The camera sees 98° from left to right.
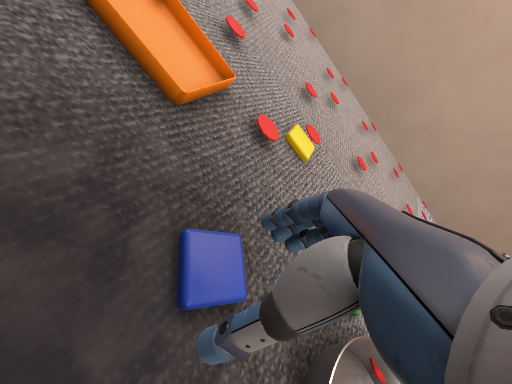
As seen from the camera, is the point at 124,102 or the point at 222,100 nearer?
the point at 124,102

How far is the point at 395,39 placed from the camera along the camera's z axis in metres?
1.24

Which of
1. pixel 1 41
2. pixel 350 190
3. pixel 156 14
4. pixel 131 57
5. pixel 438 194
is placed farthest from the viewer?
pixel 438 194

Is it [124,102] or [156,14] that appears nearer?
[124,102]

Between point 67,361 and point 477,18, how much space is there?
5.902 ft

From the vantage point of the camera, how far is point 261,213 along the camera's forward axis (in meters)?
0.32

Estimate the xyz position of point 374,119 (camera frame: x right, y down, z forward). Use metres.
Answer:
(0.791, -0.484, 1.491)

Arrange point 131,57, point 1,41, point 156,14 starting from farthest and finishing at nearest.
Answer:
point 156,14 > point 131,57 > point 1,41

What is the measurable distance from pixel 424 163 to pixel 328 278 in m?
1.84

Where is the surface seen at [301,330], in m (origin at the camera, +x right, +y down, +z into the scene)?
(0.016, 0.050, 0.080)

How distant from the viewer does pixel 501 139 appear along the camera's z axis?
1.29 m

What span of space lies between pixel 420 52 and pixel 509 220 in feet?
4.16

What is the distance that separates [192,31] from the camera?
0.36 m

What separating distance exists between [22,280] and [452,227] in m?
2.23

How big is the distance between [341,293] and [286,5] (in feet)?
4.25

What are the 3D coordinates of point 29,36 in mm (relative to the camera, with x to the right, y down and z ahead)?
(-202, -139, 200)

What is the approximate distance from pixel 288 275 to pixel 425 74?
66.00 inches

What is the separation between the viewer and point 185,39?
0.36 m

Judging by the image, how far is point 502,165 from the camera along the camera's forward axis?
1.35 meters

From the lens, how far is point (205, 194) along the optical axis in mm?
262

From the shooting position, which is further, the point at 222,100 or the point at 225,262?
the point at 222,100

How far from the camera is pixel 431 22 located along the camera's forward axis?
3.791 ft

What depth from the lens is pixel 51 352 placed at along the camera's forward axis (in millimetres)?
135
